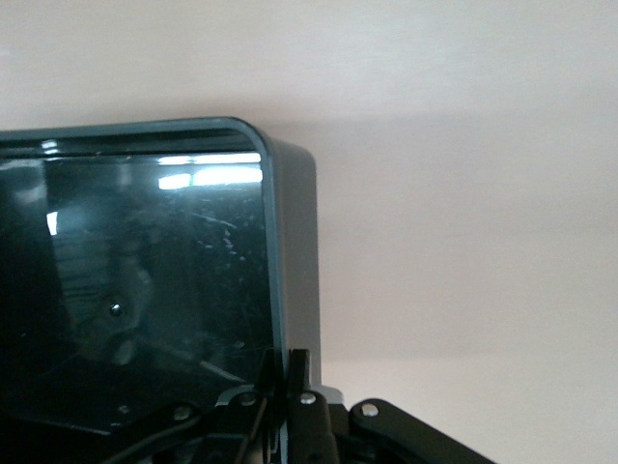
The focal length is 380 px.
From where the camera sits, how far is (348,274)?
38.9 centimetres

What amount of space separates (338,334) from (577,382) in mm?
303

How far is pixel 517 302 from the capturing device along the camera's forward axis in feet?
1.33

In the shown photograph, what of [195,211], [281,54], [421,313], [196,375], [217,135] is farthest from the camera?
[421,313]

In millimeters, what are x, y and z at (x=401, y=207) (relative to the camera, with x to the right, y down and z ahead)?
(87, -25, 364)

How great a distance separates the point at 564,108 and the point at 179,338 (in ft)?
1.26

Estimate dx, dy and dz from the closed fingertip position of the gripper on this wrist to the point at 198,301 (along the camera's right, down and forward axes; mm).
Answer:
(-69, -12, 100)

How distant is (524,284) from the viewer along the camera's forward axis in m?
0.40

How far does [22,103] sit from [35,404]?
0.839 ft

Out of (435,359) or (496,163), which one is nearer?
(496,163)

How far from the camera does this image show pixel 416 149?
344 millimetres

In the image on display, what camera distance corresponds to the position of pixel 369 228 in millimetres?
371

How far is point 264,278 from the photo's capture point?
0.25 metres

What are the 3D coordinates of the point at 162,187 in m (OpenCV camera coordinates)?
(-0.097, -0.030, 0.243)

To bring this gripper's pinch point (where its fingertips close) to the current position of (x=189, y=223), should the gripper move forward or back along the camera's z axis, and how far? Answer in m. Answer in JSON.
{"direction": "forward", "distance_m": 0.084}

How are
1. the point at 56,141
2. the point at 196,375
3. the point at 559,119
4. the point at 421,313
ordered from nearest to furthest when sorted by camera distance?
the point at 56,141 < the point at 196,375 < the point at 559,119 < the point at 421,313

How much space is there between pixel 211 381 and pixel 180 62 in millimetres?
259

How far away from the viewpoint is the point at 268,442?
0.12 meters

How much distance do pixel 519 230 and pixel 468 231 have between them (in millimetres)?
52

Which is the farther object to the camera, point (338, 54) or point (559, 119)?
point (559, 119)

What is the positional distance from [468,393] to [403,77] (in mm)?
373

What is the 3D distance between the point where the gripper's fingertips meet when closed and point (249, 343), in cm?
10.6

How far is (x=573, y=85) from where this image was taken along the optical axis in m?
0.33

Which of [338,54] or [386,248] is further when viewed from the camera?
[386,248]

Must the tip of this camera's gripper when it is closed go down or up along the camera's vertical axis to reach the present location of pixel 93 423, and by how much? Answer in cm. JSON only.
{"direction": "down", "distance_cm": 9.6}

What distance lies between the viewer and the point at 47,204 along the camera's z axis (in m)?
0.26

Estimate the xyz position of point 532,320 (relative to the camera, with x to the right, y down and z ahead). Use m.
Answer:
(0.248, 0.098, 0.416)
